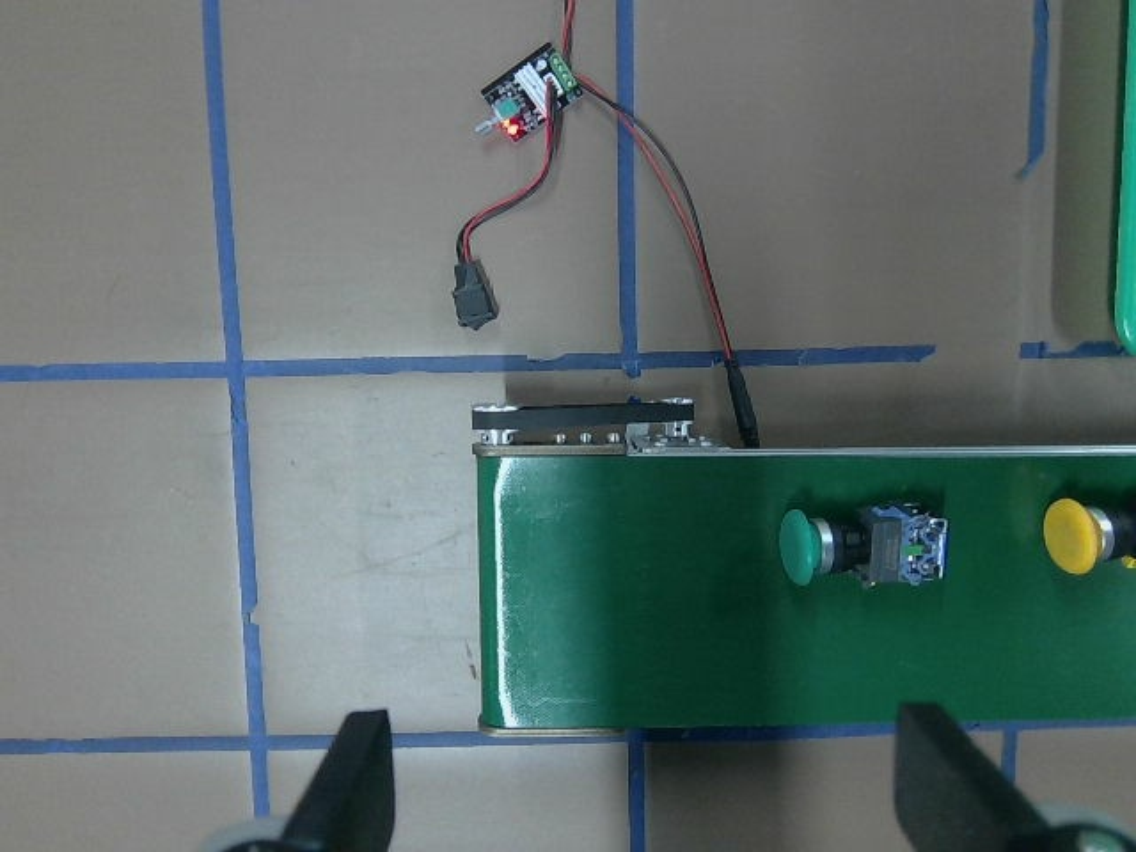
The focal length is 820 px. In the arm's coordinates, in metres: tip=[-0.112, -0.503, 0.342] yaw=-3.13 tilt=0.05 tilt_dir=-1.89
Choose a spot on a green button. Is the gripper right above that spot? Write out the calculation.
Green button: at (799, 540)
Spot straight below the gripper: (592, 505)
Gap right in the image ≈ 0.107 m
Gap up in the image ≈ -0.018 m
Image right, in the arm's axes = (cos(yaw), sin(yaw)) = (cos(-3.13), sin(-3.13)) = (-1.000, -0.012)
Image up, in the arm's axes = (-sin(yaw), cos(yaw)) = (0.012, -1.000)
Move = gap right × image right + gap up × image up = 0.107 × (-1.000, -0.012) + (-0.018) × (0.012, -1.000) = (-0.107, 0.017) m
Goal = tip + move = (-0.112, -0.503) + (-0.107, 0.017) = (-0.219, -0.486) m
Length of the move = √((-0.107)² + 0.017²) = 0.108 m
Lined up (within 0.02 m)? 0.108 ≥ 0.02, so no
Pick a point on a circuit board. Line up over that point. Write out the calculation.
Circuit board: at (515, 96)
Spot straight below the gripper: (592, 505)
Gap right in the image ≈ -0.038 m
Gap up in the image ≈ 0.231 m
Image right, in the arm's axes = (cos(yaw), sin(yaw)) = (cos(-3.13), sin(-3.13)) = (-1.000, -0.012)
Image up, in the arm's axes = (-sin(yaw), cos(yaw)) = (0.012, -1.000)
Move = gap right × image right + gap up × image up = -0.038 × (-1.000, -0.012) + 0.231 × (0.012, -1.000) = (0.041, -0.231) m
Goal = tip + move = (-0.112, -0.503) + (0.041, -0.231) = (-0.071, -0.734) m
Length of the move = √(0.041² + (-0.231)²) = 0.235 m
Lined up before the move (within 0.02 m)? 0.235 ≥ 0.02, so no
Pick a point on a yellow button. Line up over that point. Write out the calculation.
Yellow button: at (1074, 545)
Spot straight below the gripper: (592, 505)
Gap right in the image ≈ 0.249 m
Gap up in the image ≈ -0.024 m
Image right, in the arm's axes = (cos(yaw), sin(yaw)) = (cos(-3.13), sin(-3.13)) = (-1.000, -0.012)
Image up, in the arm's axes = (-sin(yaw), cos(yaw)) = (0.012, -1.000)
Move = gap right × image right + gap up × image up = 0.249 × (-1.000, -0.012) + (-0.024) × (0.012, -1.000) = (-0.249, 0.021) m
Goal = tip + move = (-0.112, -0.503) + (-0.249, 0.021) = (-0.361, -0.482) m
Length of the move = √((-0.249)² + 0.021²) = 0.250 m
Lined up before the move (within 0.02 m)? 0.250 ≥ 0.02, so no
